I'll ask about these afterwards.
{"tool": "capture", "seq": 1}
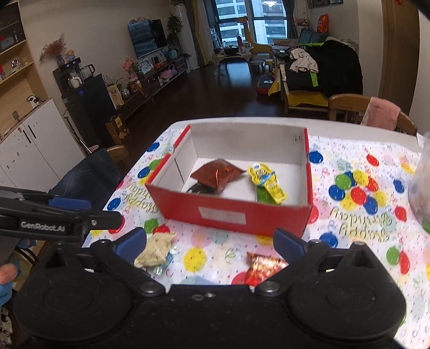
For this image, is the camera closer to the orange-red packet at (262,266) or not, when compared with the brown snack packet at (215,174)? yes
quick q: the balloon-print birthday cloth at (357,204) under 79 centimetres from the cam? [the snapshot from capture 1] yes
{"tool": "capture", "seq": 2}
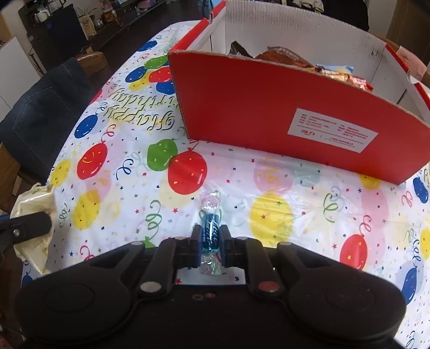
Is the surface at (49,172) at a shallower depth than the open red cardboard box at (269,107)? no
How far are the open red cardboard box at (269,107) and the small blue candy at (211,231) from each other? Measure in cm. 10.4 centimetres
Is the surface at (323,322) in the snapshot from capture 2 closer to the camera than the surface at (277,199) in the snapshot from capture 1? yes
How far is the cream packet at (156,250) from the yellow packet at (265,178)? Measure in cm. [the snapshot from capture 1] 25.2 centimetres
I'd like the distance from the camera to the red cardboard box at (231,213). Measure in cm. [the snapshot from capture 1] 31.5 centimetres
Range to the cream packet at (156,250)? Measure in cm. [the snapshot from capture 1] 30.9 centimetres
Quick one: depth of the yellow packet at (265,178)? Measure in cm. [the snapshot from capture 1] 40.1 centimetres
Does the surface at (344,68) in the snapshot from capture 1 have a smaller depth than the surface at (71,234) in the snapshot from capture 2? no
